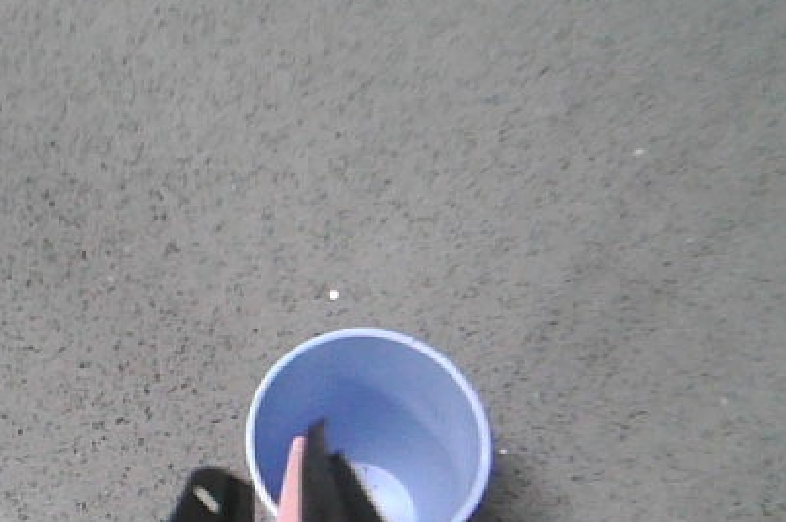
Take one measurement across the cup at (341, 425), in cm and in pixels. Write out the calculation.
True span ≈ 7.8 cm
Opposite edges: (255, 398), (487, 471)
Apparent span = √((487 − 255)² + (471 − 398)²) = 243 px
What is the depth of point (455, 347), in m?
0.439
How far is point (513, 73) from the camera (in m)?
0.516
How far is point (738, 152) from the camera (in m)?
0.483
